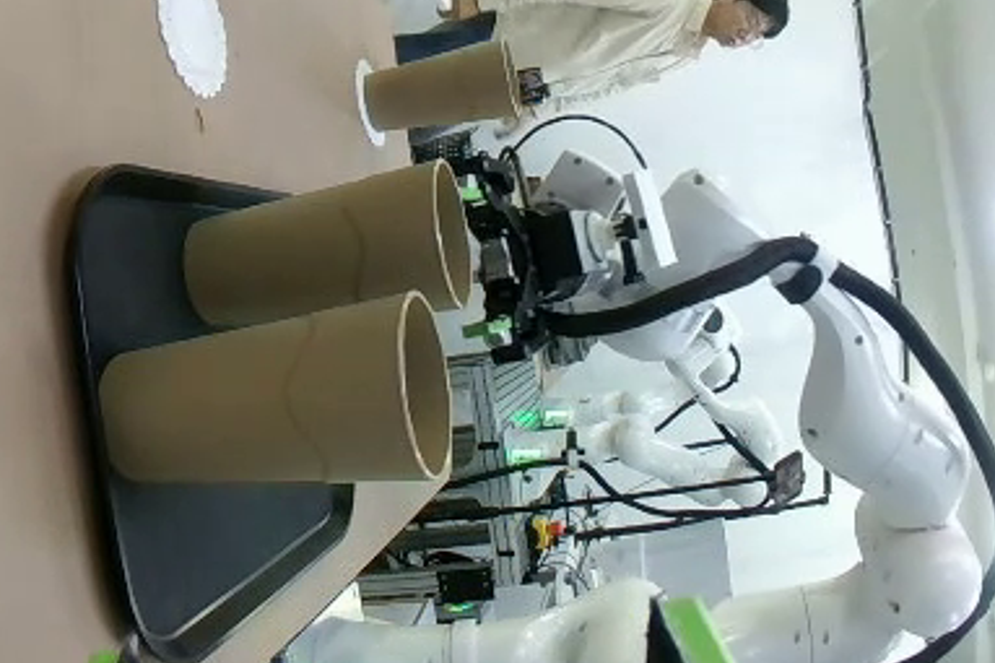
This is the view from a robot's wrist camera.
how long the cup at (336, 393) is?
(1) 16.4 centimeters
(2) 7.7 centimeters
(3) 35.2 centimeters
1

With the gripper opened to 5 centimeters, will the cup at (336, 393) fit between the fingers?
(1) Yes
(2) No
2

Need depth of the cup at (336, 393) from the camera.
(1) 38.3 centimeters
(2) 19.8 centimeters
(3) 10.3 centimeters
1

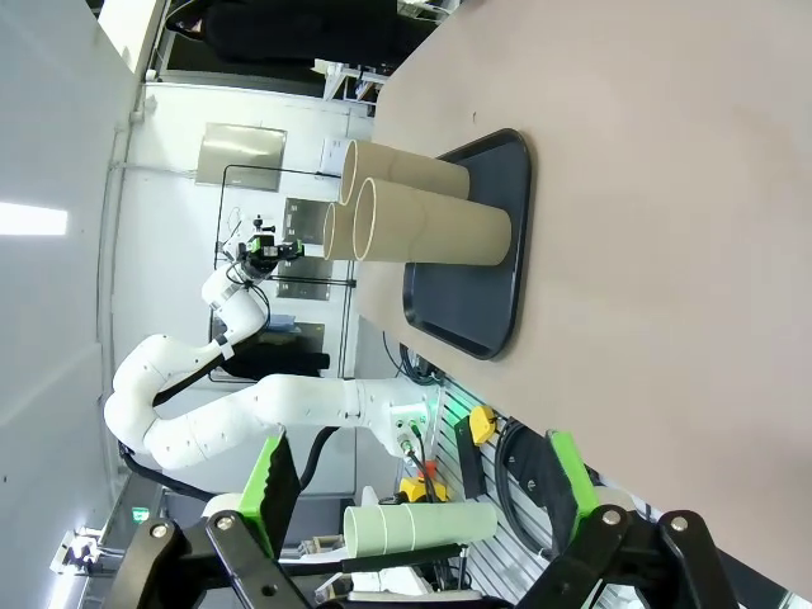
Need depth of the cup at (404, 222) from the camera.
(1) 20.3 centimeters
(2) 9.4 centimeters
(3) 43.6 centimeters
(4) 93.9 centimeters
3

